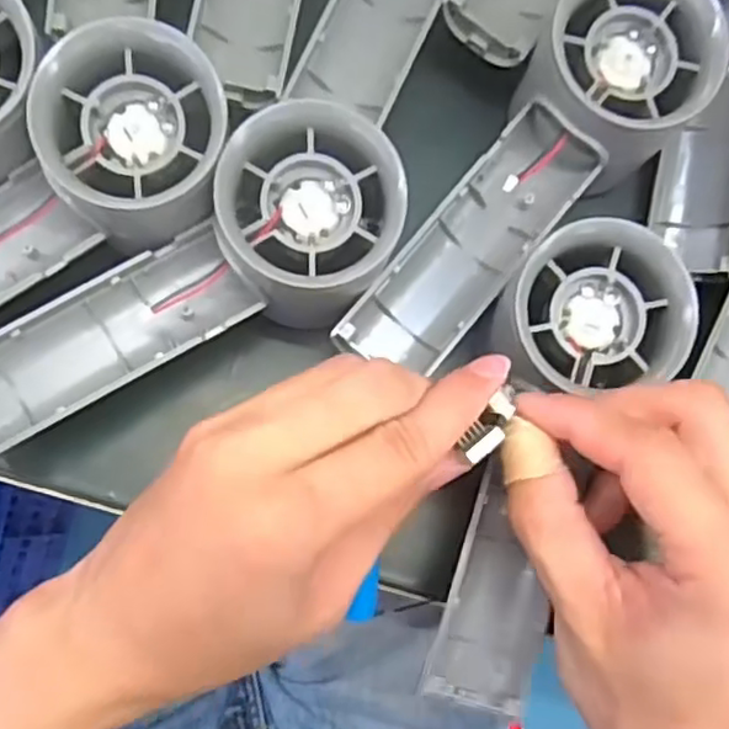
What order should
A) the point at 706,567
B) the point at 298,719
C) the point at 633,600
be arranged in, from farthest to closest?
1. the point at 298,719
2. the point at 633,600
3. the point at 706,567

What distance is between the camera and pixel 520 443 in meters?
0.223

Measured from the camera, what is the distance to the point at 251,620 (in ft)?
0.650

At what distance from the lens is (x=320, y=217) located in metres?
0.254

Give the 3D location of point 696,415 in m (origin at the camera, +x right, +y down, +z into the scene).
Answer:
(0.091, 0.015, 0.213)

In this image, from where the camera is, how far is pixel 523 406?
22.8 cm

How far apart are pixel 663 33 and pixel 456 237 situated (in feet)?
0.297

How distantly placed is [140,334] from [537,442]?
136mm

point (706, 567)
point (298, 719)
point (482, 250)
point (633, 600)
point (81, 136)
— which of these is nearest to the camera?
point (706, 567)

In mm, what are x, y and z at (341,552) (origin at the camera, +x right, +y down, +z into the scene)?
(-7, 54, 214)

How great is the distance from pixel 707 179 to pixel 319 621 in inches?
8.55

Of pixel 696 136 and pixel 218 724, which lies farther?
pixel 218 724

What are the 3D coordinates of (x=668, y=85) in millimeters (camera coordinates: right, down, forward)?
(100, -89, 273)

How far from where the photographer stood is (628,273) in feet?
0.842

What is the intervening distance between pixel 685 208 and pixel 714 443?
0.126 metres

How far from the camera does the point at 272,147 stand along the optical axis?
0.249 metres

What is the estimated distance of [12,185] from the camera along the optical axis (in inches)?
10.21

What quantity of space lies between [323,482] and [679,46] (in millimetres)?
192

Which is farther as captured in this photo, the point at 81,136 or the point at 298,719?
the point at 298,719

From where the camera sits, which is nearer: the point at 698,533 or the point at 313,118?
the point at 698,533

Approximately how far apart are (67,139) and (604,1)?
179mm

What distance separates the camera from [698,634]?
0.190 metres

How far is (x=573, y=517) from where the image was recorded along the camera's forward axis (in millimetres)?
216
